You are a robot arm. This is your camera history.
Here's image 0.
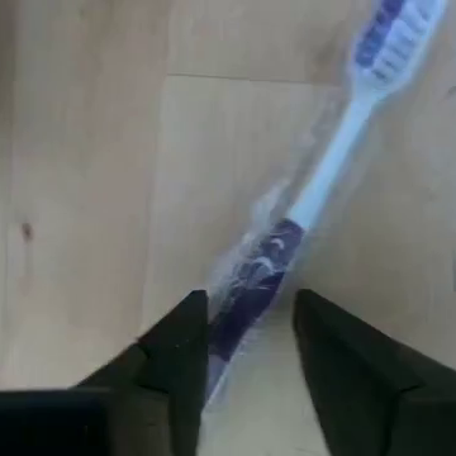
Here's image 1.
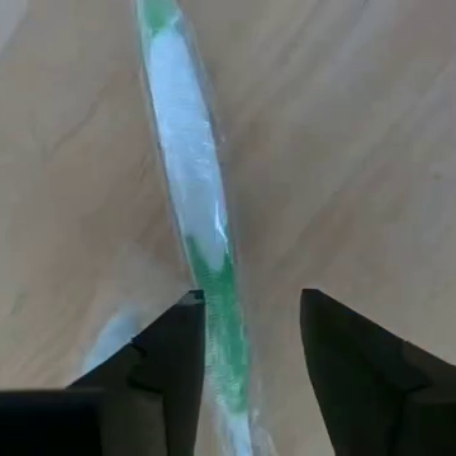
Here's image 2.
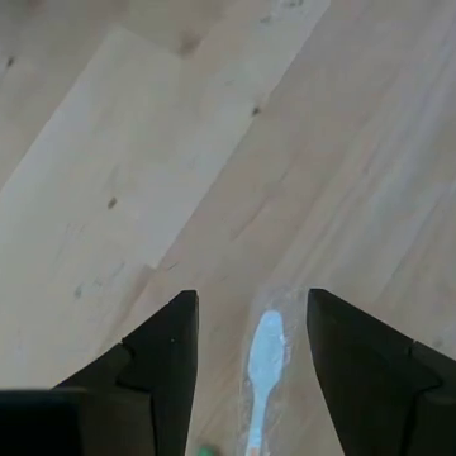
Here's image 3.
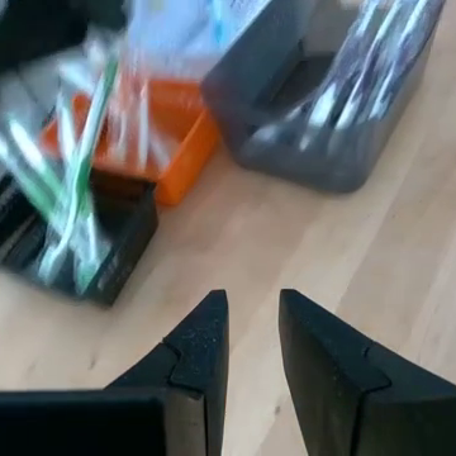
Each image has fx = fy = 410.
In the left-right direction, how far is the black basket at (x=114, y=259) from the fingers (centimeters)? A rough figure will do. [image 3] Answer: 8 cm left.
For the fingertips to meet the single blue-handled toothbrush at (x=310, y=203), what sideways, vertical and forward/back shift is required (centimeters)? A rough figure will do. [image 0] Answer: 1 cm right, 3 cm up, 1 cm back.
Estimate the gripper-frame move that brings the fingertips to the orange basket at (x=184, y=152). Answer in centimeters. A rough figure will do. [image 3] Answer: 3 cm left, 0 cm up, 24 cm forward.
